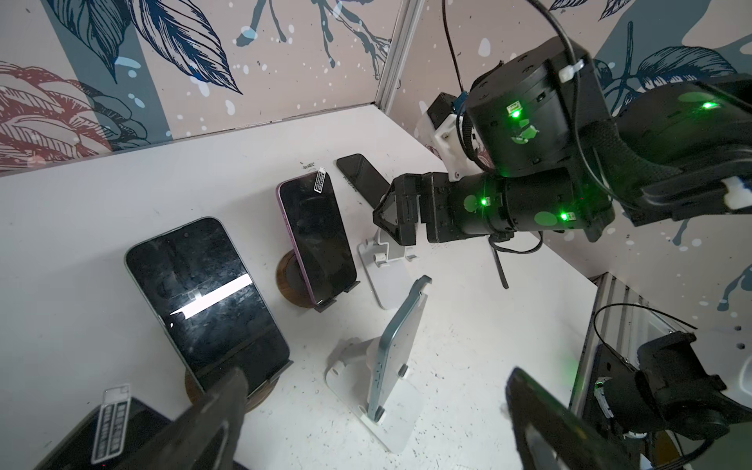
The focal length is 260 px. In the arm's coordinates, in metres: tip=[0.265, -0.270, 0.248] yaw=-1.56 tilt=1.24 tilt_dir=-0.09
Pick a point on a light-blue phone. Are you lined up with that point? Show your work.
Light-blue phone: at (396, 338)
Spot straight below the gripper: (305, 458)
Offset right in the picture ~ 0.039 m
Offset up in the picture ~ 0.048 m
Picture right, in the arm's axes = (cos(yaw), sin(yaw)) = (cos(-1.56), sin(-1.56)) = (0.011, -1.000)
Picture up, in the arm's axes = (-sin(yaw), cos(yaw)) = (1.000, 0.011)
Move = offset right * picture right + offset up * picture up = 0.039 * (0.011, -1.000) + 0.048 * (1.000, 0.011) = (0.048, -0.038) m
Goal = tip + move = (0.265, -0.270) + (0.048, -0.038) = (0.313, -0.308) m
Length of the move = sqrt(0.048**2 + (-0.038)**2) = 0.061 m
Lined up (within 0.02 m)? 0.061 >= 0.02, so no
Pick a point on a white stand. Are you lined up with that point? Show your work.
White stand: at (391, 423)
Spot straight below the gripper: (305, 458)
Offset right in the picture ~ 0.088 m
Offset up in the picture ~ 0.029 m
Picture right, in the arm's axes = (cos(yaw), sin(yaw)) = (cos(-1.56), sin(-1.56)) = (0.011, -1.000)
Picture up, in the arm's axes = (-sin(yaw), cos(yaw)) = (1.000, 0.011)
Move = offset right * picture right + offset up * picture up = 0.088 * (0.011, -1.000) + 0.029 * (1.000, 0.011) = (0.030, -0.088) m
Goal = tip + move = (0.265, -0.270) + (0.030, -0.088) = (0.295, -0.358) m
Length of the move = sqrt(0.030**2 + (-0.088)**2) = 0.093 m
Lined up (within 0.02 m)? 0.093 >= 0.02, so no
